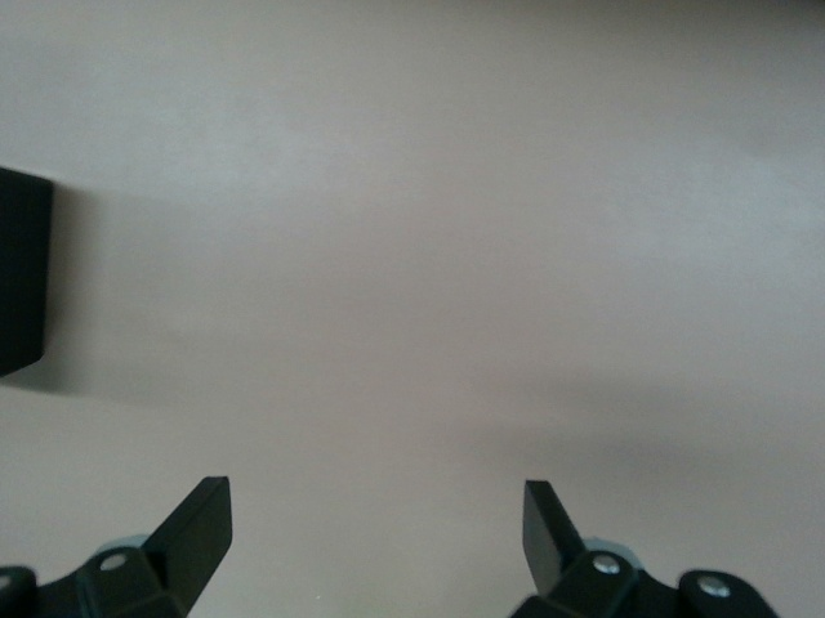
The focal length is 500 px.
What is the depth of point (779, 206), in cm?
56.0
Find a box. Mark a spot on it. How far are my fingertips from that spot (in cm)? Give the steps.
Where the fingertips would meet: at (382, 492), depth ≈ 16.4 cm
Box: at (23, 271), depth ≈ 54.3 cm
Forward = object depth - fingertip depth = 54.3 - 16.4 = 37.9 cm
Right of the fingertips ≈ -42.0 cm
Down from the fingertips ≈ -10.4 cm
Total distance = sqrt(forward^2 + right^2 + down^2) = sqrt(37.9^2 + (-42.0)^2 + (-10.4)^2) = 57.5 cm
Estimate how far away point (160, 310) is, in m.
0.59
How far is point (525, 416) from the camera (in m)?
0.60
